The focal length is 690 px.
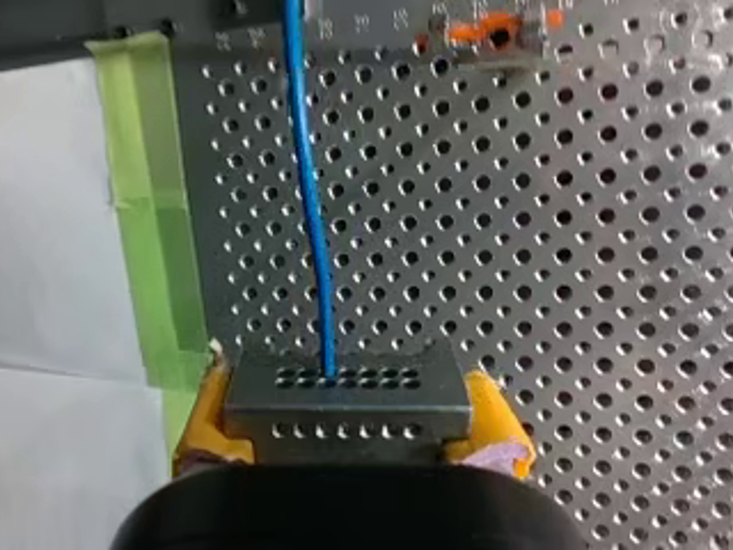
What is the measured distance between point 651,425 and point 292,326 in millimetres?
206

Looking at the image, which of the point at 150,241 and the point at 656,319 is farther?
the point at 150,241

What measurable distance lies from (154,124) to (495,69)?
0.650 ft

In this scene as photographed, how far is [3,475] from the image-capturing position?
0.522 meters

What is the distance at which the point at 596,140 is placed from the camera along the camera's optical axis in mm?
347

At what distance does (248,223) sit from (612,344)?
0.700 feet

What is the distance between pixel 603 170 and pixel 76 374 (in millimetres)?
360

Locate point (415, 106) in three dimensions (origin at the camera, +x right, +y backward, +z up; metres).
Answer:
(0.026, -0.365, 0.088)

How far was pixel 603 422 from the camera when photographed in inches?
14.92

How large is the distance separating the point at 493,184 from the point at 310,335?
0.139 m

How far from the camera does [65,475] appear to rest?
50.0cm

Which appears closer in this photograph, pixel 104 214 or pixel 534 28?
pixel 534 28

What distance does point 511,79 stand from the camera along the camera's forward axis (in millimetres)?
350

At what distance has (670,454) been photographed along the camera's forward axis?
375 mm

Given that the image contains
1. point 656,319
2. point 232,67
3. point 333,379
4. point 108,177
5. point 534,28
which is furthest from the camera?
point 108,177

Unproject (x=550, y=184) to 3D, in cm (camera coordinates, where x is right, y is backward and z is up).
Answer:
(9.3, -35.7, 4.6)

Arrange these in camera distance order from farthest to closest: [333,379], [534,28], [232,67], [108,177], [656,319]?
[108,177]
[232,67]
[656,319]
[534,28]
[333,379]

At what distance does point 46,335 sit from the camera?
469mm

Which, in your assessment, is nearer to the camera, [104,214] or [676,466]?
[676,466]

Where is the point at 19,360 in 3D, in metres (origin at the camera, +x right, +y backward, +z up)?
(-0.248, -0.484, -0.061)

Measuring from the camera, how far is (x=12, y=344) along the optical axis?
482 millimetres

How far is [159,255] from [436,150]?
18.4cm

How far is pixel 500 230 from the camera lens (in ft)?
1.210
